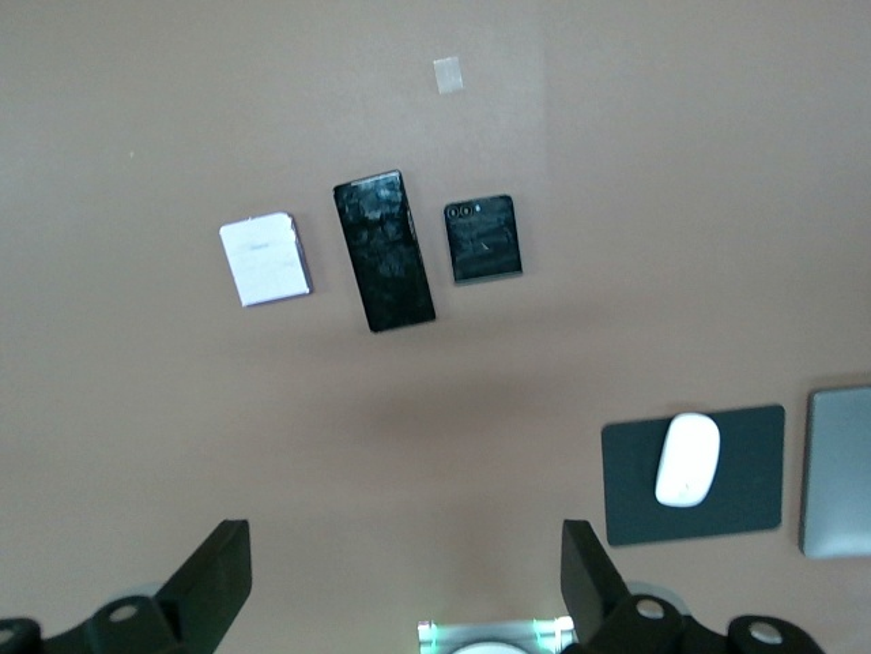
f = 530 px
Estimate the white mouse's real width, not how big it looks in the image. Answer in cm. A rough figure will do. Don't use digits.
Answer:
Six centimetres.
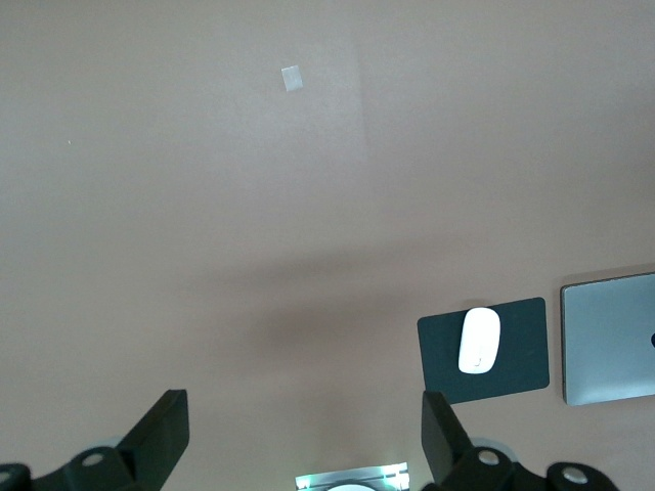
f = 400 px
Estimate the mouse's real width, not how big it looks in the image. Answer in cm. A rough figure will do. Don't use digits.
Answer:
Six centimetres.
